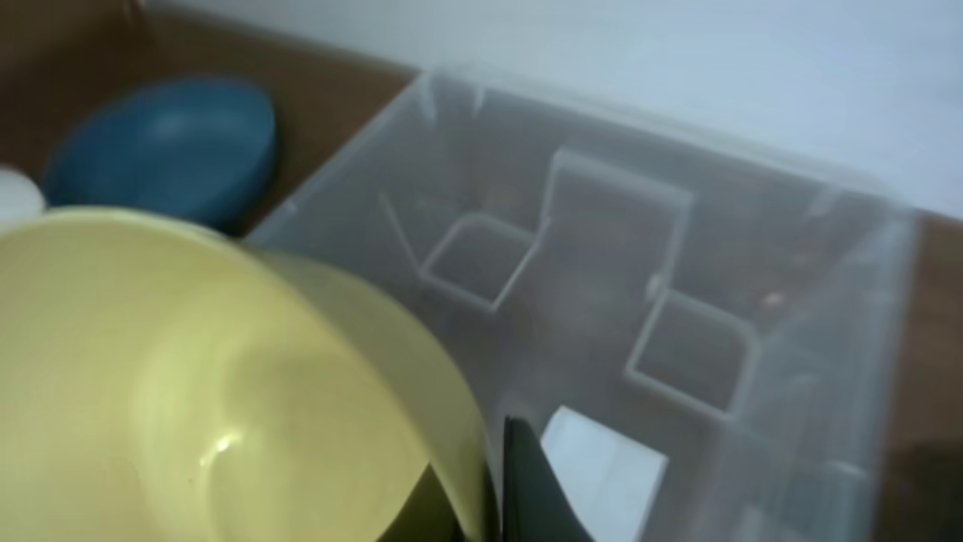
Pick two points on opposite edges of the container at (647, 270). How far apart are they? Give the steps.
True span ≈ 39.6 cm
Edges: (266, 219), (887, 396)
Span in pixels = √((887 - 266)² + (396 - 219)²) = 646 px
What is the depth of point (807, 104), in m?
0.384
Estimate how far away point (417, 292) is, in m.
0.378
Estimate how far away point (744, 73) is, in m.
0.390
